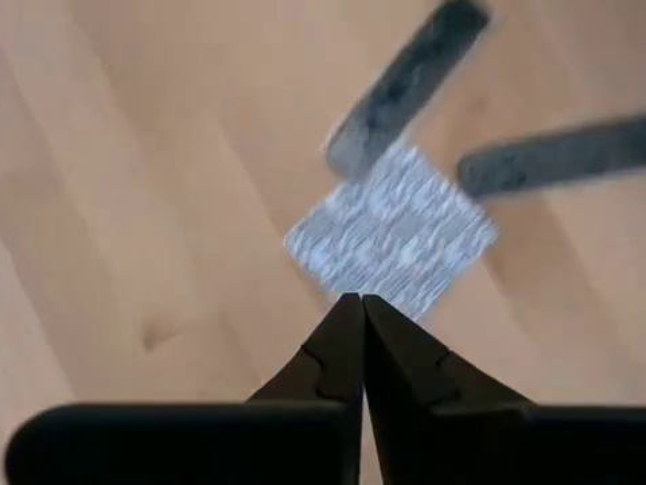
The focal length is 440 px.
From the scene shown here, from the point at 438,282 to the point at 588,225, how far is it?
89mm

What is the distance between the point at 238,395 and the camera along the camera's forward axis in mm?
236

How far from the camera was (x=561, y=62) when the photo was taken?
0.248 metres

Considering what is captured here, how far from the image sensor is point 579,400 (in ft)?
0.761

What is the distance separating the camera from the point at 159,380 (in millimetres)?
238

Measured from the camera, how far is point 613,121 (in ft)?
0.800

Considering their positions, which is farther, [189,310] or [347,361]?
[189,310]

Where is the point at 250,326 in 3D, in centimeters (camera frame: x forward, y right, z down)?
(23.9, -3.9, 4.6)

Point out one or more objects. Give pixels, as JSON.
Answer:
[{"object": "clear crinkly packet", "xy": [392, 236]}]

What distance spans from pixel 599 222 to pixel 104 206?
27.7 centimetres

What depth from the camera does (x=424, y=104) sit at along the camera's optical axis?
9.75 inches

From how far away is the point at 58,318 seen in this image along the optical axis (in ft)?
0.795

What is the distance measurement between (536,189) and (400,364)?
207 millimetres

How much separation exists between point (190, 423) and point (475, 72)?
26.1 cm

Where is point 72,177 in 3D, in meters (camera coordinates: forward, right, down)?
(0.249, -0.144, -0.037)

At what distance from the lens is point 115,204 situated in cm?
24.7
